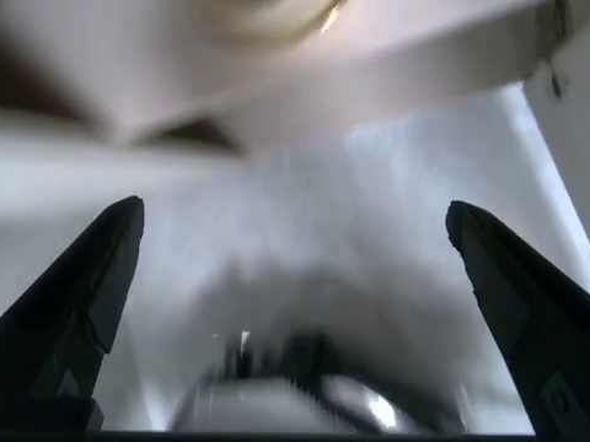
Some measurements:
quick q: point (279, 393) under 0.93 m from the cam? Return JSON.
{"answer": true}
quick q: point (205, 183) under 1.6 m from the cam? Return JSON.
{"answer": true}
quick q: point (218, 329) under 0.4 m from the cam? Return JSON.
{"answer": false}
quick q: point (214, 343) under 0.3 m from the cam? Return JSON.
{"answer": false}
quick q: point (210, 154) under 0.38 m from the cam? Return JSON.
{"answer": false}
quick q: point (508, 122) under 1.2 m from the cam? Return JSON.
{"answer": true}
